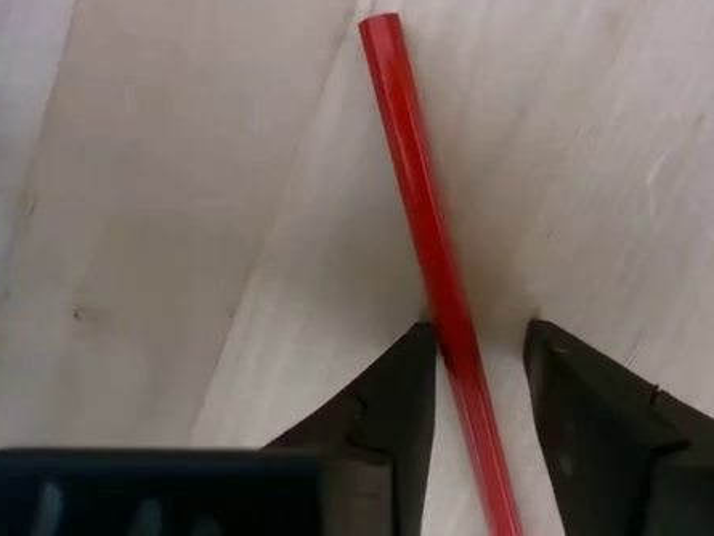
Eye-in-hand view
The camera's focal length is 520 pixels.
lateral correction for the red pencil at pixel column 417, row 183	0.011 m left
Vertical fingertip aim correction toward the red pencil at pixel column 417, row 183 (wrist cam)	Up
